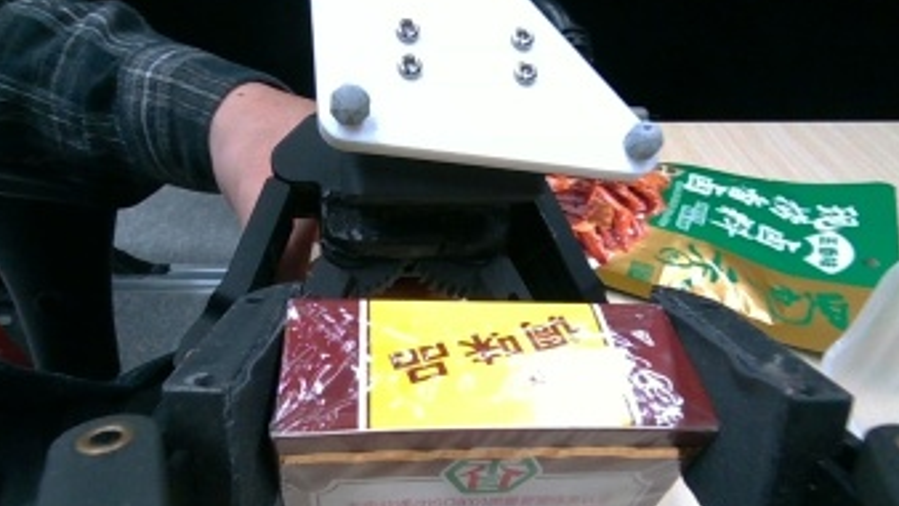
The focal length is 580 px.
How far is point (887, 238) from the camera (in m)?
0.331
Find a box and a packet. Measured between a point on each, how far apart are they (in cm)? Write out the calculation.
Box: pixel (490, 424), depth ~ 7.1 cm
Packet: pixel (780, 246), depth ~ 34.0 cm
Offset across the image ~ 20.9 cm
Depth offset = 34.0 - 7.1 = 26.9 cm
Total distance = sqrt(offset across the image**2 + depth offset**2) = sqrt(20.9**2 + 26.9**2) = 34.1 cm
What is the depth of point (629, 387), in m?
0.078
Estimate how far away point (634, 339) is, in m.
0.084
